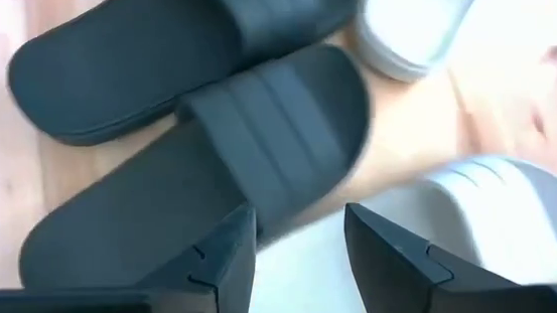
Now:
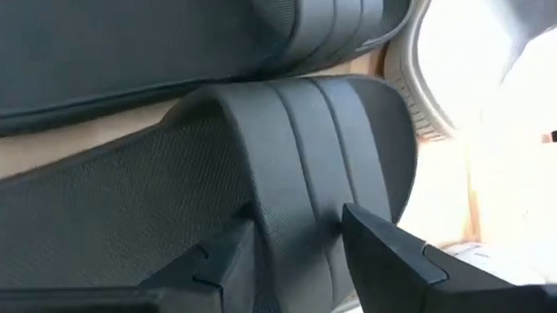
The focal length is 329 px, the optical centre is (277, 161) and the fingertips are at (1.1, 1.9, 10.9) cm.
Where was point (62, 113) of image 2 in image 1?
[130, 121]
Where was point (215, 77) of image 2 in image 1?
[214, 79]
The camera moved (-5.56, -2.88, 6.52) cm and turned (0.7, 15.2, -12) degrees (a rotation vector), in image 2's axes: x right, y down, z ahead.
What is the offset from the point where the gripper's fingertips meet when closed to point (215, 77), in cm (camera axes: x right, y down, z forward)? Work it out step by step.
Same point in image 1: (214, 79)
Lens distortion: small
Corrected for the turn = (214, 79) rotated by (-0.7, -15.2, 12) degrees = (138, 55)
Shift in x = 138 - 215 = -77 px
Pixels from centre = 138 - 277 = -139 px
Depth = (focal length * move right - pixels from centre * move ahead) / shift = (329 * (-5.56) - (-139) * 6.52) / (-77) = (-1829.24 - (-906.28)) / (-77) = -922.96 / (-77) = 12.0 cm
Right of the camera = (x - centre x) * depth / focal length = (215 - 277) * 12.0 / 329 = -2.3 cm
Down from the camera = (y - centre y) * depth / focal length = (77 - 161) * 12.0 / 329 = -3.1 cm
From the fingertips = (right, down, depth) - fingertips = (-2.3, -3.1, 12.0) - (1.1, 1.9, 10.9) = (-3.4, -5.0, 1.1) cm
Between the fingers? no
